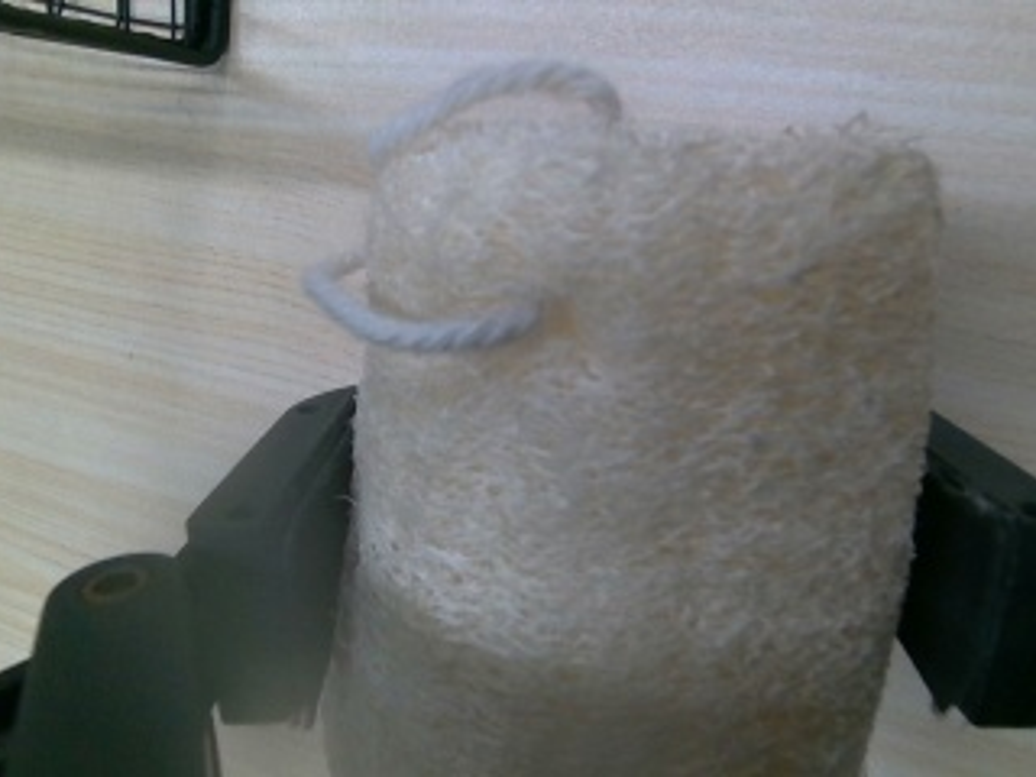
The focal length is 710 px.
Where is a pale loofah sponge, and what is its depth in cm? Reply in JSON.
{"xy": [639, 471], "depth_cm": 6.1}
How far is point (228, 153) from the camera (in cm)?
13.1
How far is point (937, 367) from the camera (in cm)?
11.0
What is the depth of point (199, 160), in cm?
13.3
